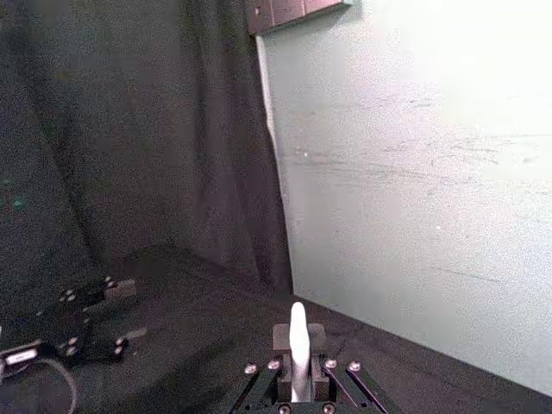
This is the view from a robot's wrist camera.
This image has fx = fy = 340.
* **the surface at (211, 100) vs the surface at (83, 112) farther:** the surface at (211, 100)
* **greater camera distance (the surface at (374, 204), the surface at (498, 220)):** the surface at (374, 204)
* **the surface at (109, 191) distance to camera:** 0.728 m
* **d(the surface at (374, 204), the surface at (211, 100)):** 0.444 m
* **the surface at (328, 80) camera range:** 0.718 m
